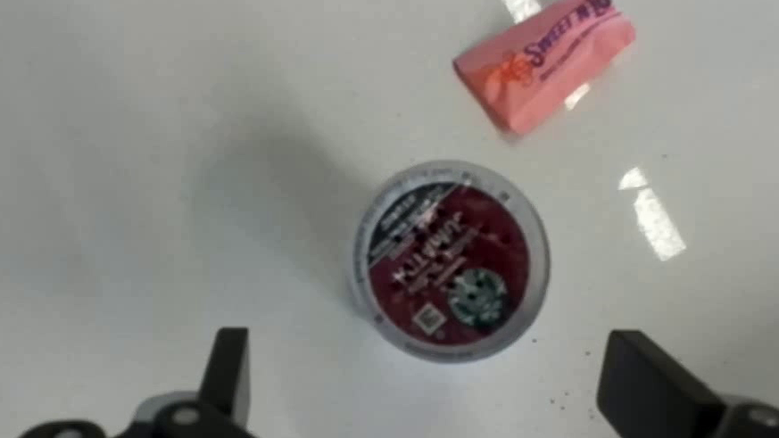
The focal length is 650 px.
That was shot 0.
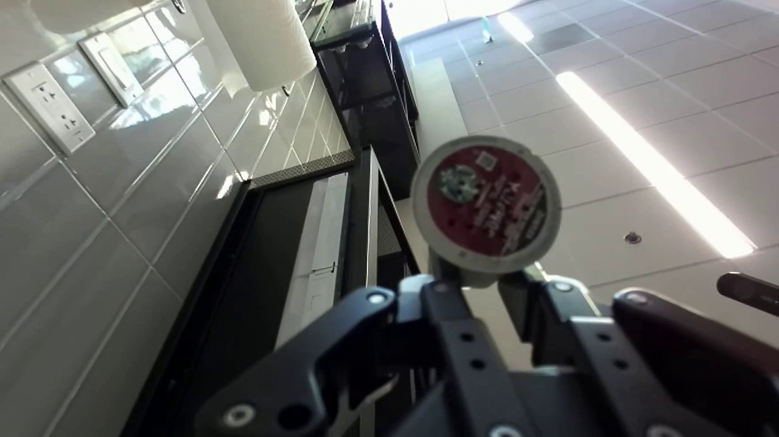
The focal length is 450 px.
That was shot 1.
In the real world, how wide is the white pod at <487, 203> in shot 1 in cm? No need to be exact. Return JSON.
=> {"result_cm": 5}
